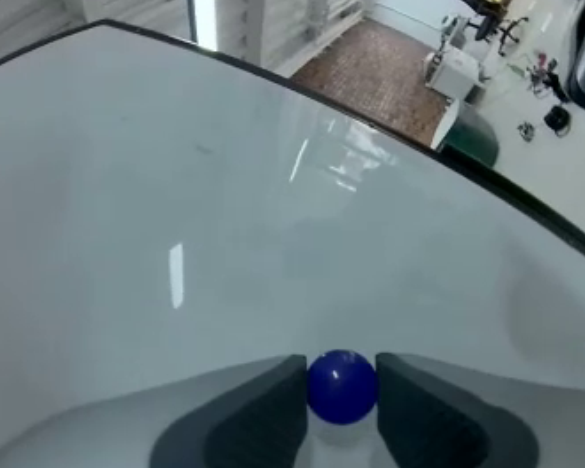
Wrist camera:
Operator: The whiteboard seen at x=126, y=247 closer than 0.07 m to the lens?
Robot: no
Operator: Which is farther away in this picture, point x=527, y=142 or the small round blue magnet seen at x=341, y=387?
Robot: point x=527, y=142
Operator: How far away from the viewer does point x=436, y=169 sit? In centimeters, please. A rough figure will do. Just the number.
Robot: 28
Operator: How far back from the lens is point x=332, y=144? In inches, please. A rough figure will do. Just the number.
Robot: 10
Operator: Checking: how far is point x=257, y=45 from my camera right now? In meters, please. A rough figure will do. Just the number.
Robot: 3.05
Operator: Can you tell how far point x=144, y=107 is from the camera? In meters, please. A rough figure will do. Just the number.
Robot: 0.25
